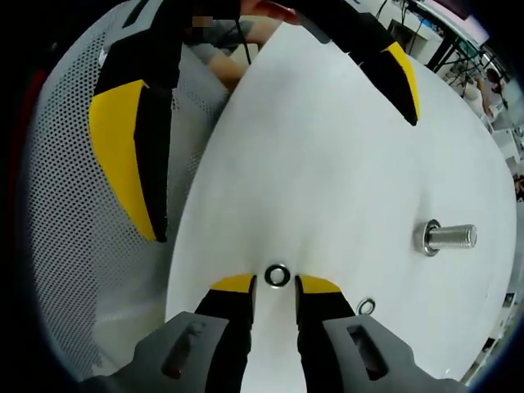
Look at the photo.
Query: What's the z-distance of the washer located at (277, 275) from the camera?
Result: ~123 millimeters
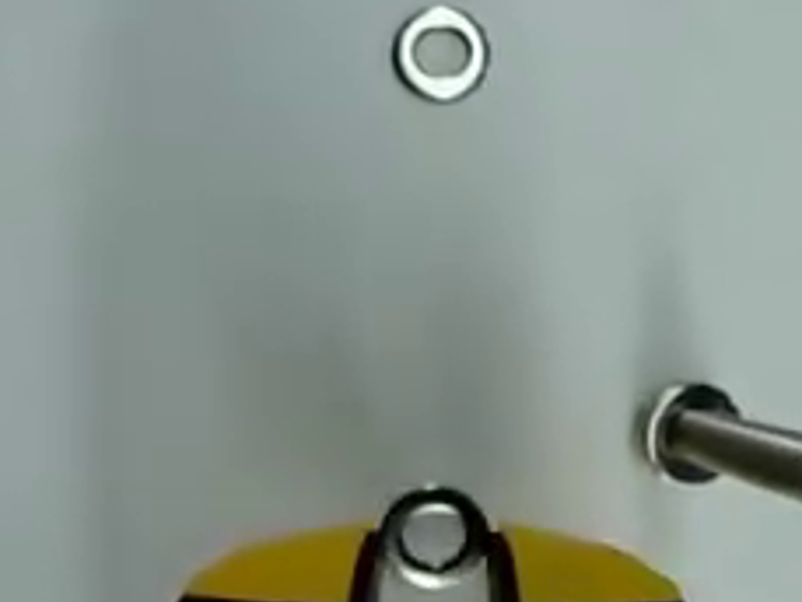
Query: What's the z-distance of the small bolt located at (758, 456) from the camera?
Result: ~94 millimeters
